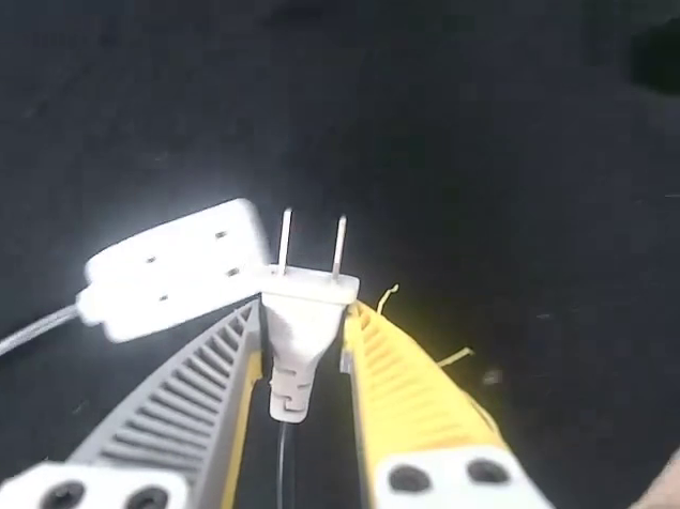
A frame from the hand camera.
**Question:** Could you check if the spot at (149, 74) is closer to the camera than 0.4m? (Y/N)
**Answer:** Y

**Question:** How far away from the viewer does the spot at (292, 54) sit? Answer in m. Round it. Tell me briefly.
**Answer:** Along the camera's viewing axis, the spot at (292, 54) is 0.19m out.

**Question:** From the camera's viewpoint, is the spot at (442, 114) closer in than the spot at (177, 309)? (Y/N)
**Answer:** N

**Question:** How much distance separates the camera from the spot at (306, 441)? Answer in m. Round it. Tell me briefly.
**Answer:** The camera sees the spot at (306, 441) at a depth of 0.17m.

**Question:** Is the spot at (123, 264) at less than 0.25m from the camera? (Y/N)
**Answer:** Y

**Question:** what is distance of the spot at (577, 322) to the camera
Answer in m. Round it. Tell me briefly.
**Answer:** Seen from the camera, the spot at (577, 322) lies at a depth of 0.19m.

